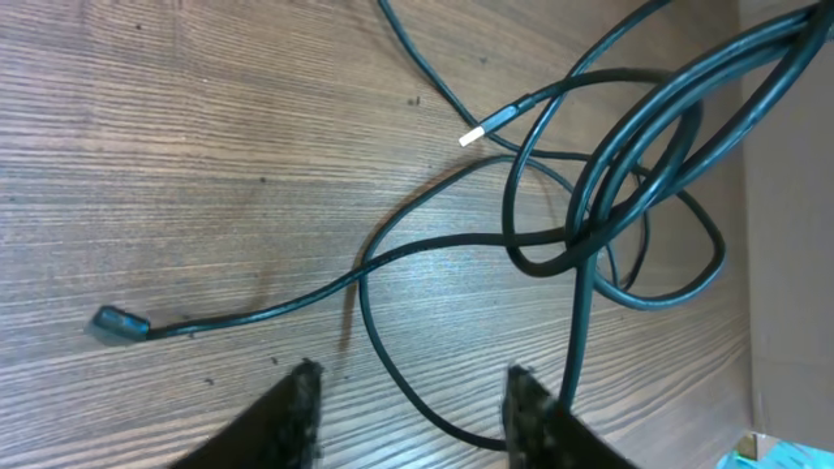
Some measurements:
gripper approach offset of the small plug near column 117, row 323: 3.3 inches
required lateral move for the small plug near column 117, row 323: left
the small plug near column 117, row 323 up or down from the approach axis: down
